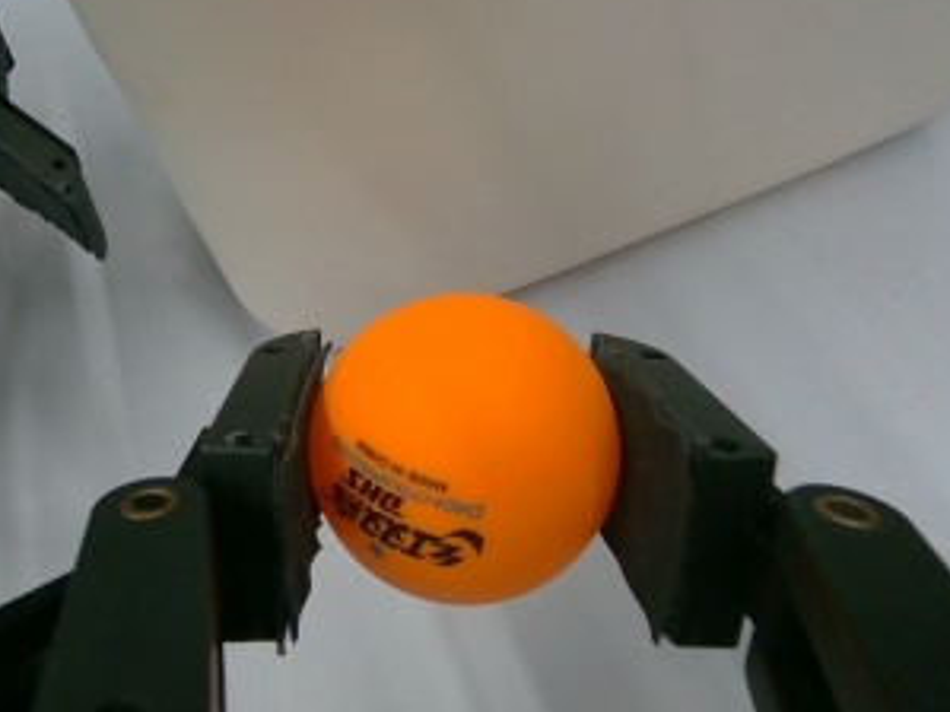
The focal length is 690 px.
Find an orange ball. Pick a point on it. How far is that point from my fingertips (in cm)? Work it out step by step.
Where the fingertips would meet: pixel (441, 373), depth ≈ 11.2 cm
Orange ball: pixel (465, 443), depth ≈ 6.4 cm
Forward = object depth - fingertip depth = 6.4 - 11.2 = -4.8 cm
Right of the fingertips ≈ -0.1 cm
Down from the fingertips ≈ 0.4 cm
Distance = √(forward² + right² + down²) = √((-4.8)² + (-0.1)² + 0.4²) = 4.8 cm
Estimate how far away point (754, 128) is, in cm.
18.0
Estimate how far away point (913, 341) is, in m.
0.193
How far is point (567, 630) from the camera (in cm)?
16.4
